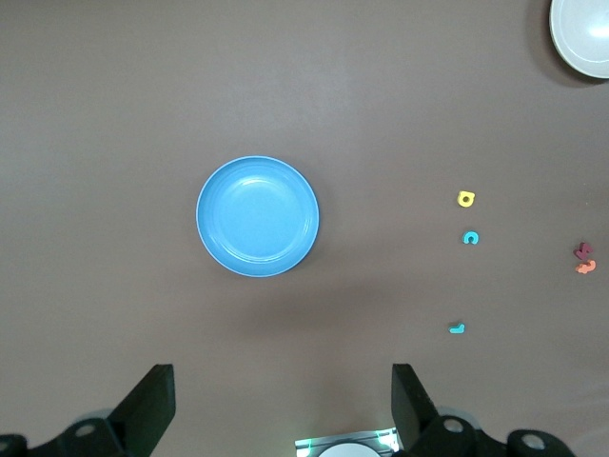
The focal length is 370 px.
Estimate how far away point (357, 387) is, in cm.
67.8
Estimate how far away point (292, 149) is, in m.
0.598
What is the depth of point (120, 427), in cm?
11.2
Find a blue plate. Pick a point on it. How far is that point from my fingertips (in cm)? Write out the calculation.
Where the fingertips would meet: at (284, 372), depth ≈ 16.4 cm
Blue plate: at (257, 205), depth ≈ 60.9 cm
Forward = object depth - fingertip depth = 60.9 - 16.4 = 44.5 cm
Right of the fingertips ≈ -7.2 cm
Down from the fingertips ≈ -10.8 cm
Distance = sqrt(forward^2 + right^2 + down^2) = sqrt(44.5^2 + (-7.2)^2 + (-10.8)^2) = 46.4 cm
